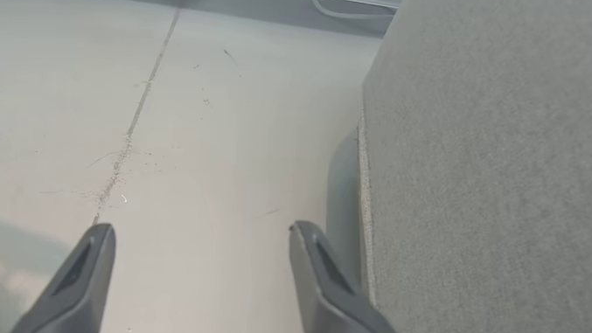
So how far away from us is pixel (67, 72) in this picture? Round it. Depth: 48 centimeters.
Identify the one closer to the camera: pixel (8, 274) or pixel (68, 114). Pixel (8, 274) is closer to the camera.
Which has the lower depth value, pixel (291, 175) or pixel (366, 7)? Pixel (291, 175) is closest.
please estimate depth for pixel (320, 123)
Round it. I'd say 53 centimeters.
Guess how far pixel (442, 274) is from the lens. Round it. 21 centimeters, roughly.
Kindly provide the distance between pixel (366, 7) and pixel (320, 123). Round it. ~27 centimeters
